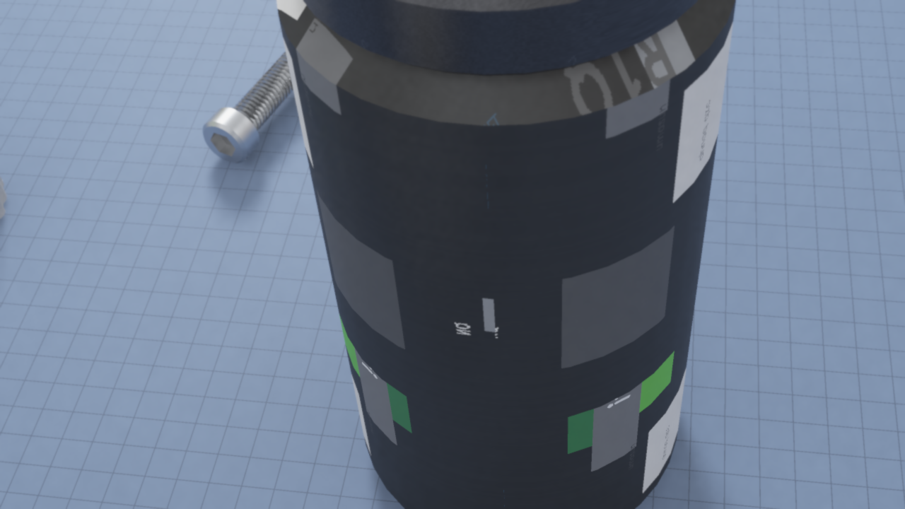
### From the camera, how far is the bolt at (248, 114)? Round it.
14 inches

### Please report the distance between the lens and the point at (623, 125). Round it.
7 inches

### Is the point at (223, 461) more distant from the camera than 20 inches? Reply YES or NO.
NO

